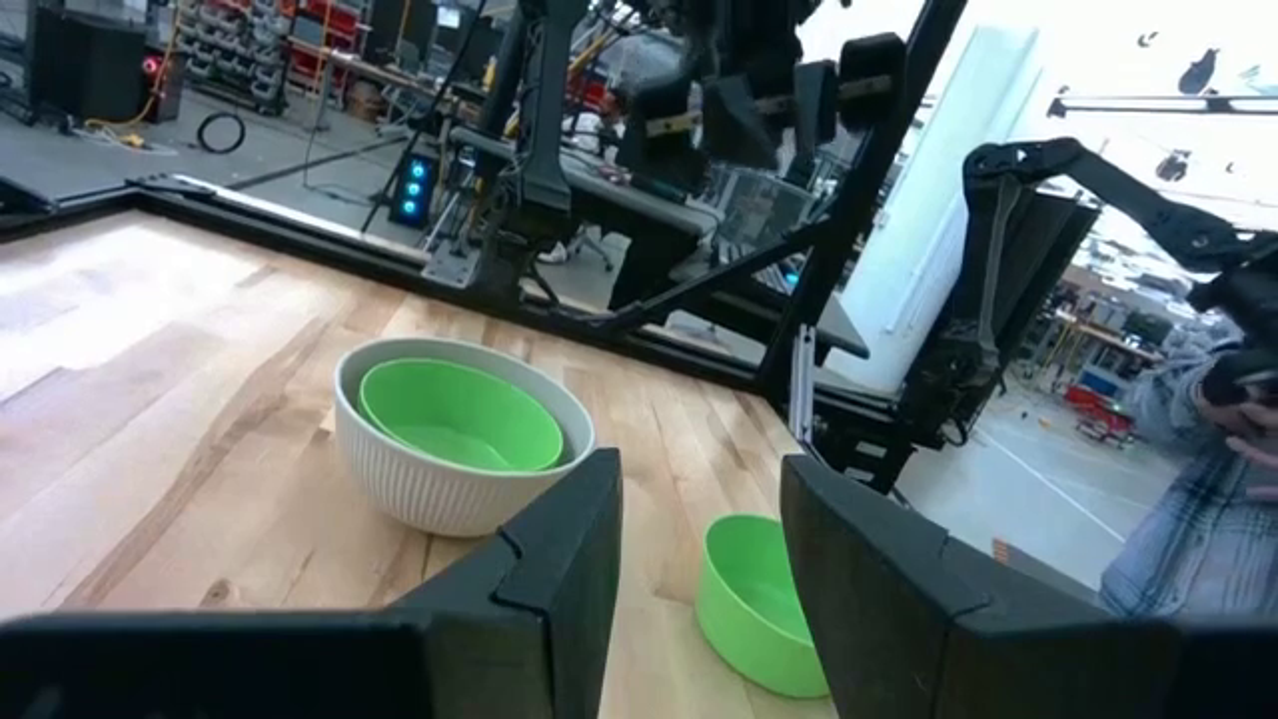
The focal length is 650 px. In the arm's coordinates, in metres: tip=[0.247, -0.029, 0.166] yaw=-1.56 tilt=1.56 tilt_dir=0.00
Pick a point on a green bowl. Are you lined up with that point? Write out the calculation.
Green bowl: pixel (458, 416)
Where the gripper would land if it went straight down: below the picture
Error right in the picture ≈ -0.080 m
Error up in the picture ≈ 0.298 m
Picture right, in the arm's axes = (cos(yaw), sin(yaw)) = (cos(-1.56), sin(-1.56)) = (0.011, -1.000)
Picture up, in the arm's axes = (-sin(yaw), cos(yaw)) = (1.000, 0.011)
Move = error right × picture right + error up × picture up = -0.080 × (0.011, -1.000) + 0.298 × (1.000, 0.011) = (0.297, 0.083) m
Goal = tip + move = (0.247, -0.029) + (0.297, 0.083) = (0.544, 0.054) m
Length of the move = √(0.297² + 0.083²) = 0.308 m
Lined up (within 0.02 m)? 0.308 ≥ 0.02, so no
